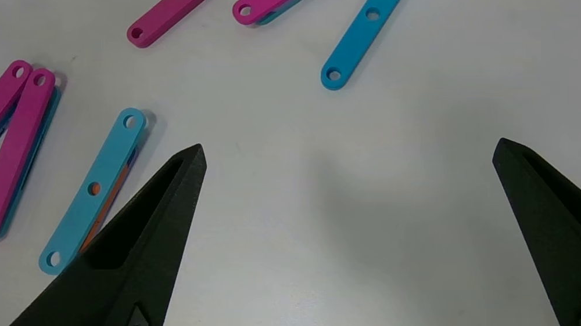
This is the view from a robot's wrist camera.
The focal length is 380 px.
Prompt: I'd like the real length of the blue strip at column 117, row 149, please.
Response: 0.118 m or so.

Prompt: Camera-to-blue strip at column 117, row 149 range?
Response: Roughly 0.252 m from the viewpoint.

